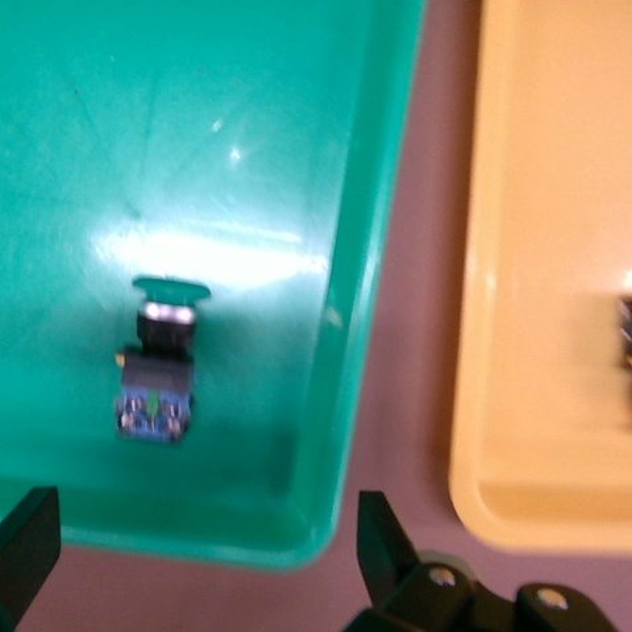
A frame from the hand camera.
For a student exercise: find the displacement, in the gripper frame, from the fingertips to the green tray at (61, 150). No need to be exact. Spell it out.
Answer: Eight centimetres to the left, then thirteen centimetres up, then eleven centimetres forward.
whats the distance gripper tips -> the yellow tray at (557, 470)
No need to be exact. Spell it out.
Answer: Twenty-three centimetres.
